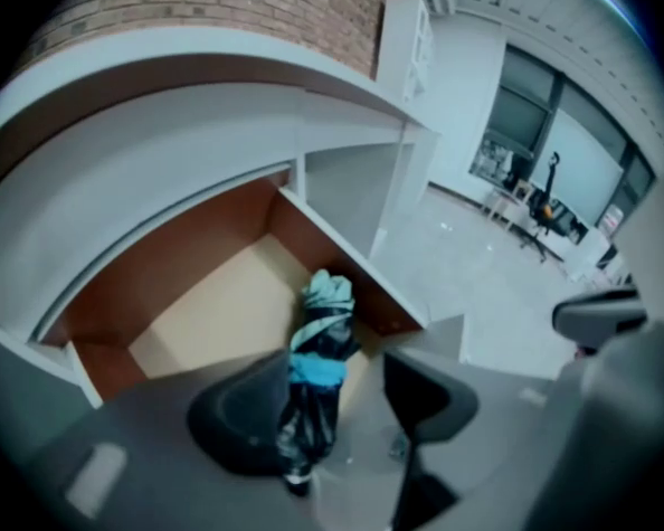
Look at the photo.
Q: How far is the surface at (456, 160) beyond the surface at (354, 180) as seen from the camera?
a) 49.1 centimeters
b) 72.4 centimeters
c) 106.7 centimeters
A: c
Q: Estimate the camera's range to the surface at (201, 160).
a) 8.9 centimeters
b) 15.0 centimeters
c) 5.3 centimeters
d) 3.2 centimeters
A: a
Q: How much distance separates the camera from the surface at (243, 185)?
a) 14.4 centimeters
b) 29.7 centimeters
A: a
Q: Tell me the distance from the viewpoint to the surface at (329, 157).
a) 11.4 centimeters
b) 20.3 centimeters
c) 64.9 centimeters
d) 36.3 centimeters
A: c
Q: Please tell me the depth of the surface at (259, 178) as seen from the camera.
a) 9.8 centimeters
b) 15.6 centimeters
A: b
